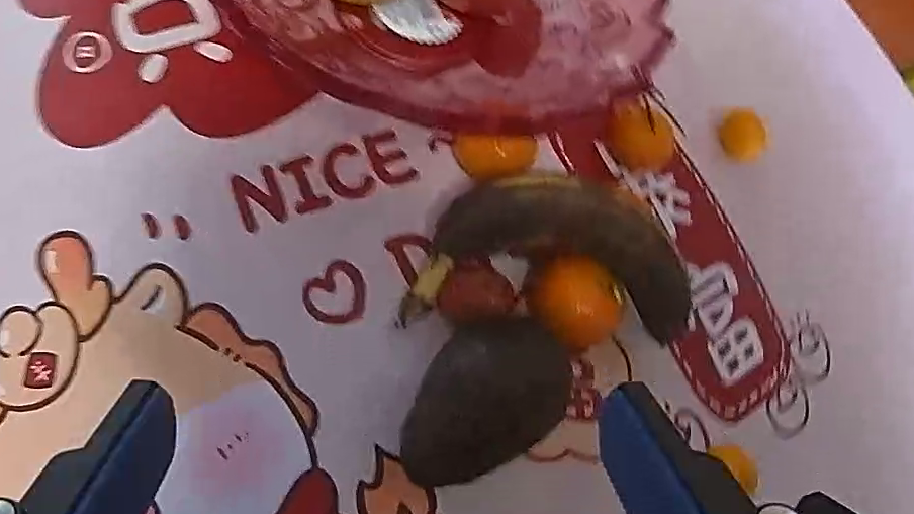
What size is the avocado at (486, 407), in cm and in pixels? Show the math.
True span ≈ 7.6 cm
Opposite edges: (440, 486), (537, 321)
Span in the image = sqrt((537 - 440)^2 + (486 - 321)^2) = 191 px
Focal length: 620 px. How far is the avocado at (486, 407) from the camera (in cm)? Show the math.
Distance = focal length * true span / span in the image = 620 * 7.6 / 191 = 24.7 cm
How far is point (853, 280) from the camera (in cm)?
35.4
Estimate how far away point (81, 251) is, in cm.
26.4
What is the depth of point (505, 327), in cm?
24.4
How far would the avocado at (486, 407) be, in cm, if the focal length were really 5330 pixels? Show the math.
Distance = focal length * true span / span in the image = 5330 * 7.6 / 191 = 212.1 cm
